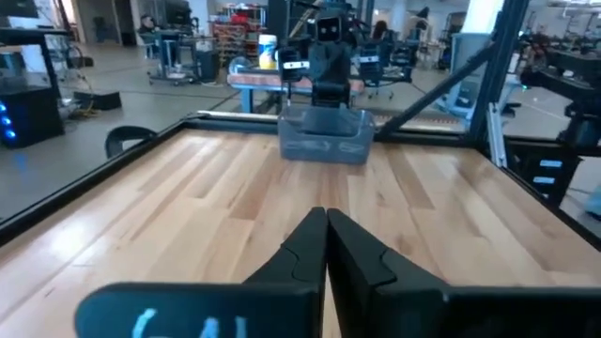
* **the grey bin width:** 18.6 cm
